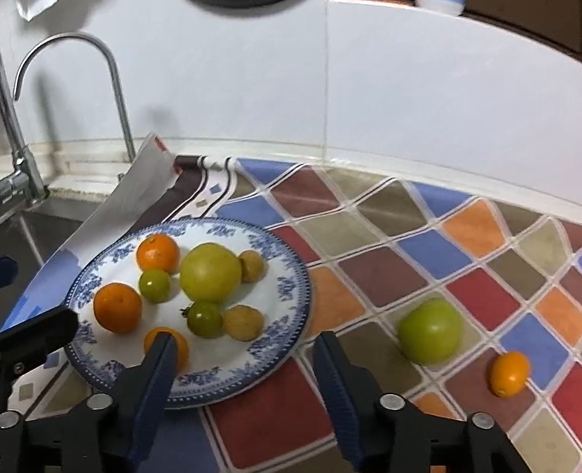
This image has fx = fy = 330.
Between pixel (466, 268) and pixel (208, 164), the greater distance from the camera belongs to pixel (208, 164).
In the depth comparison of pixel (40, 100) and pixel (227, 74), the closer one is pixel (227, 74).
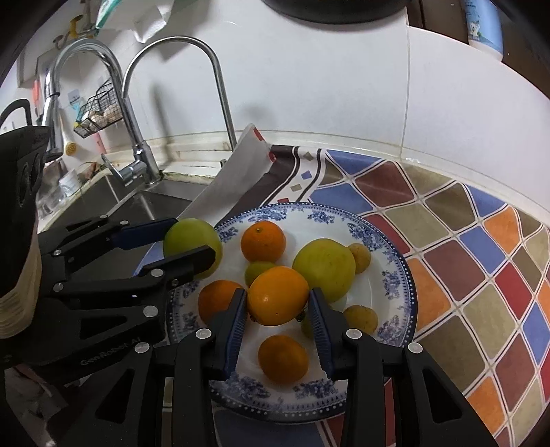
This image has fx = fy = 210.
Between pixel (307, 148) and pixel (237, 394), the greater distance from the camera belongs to pixel (307, 148).
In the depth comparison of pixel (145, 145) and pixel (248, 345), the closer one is pixel (248, 345).
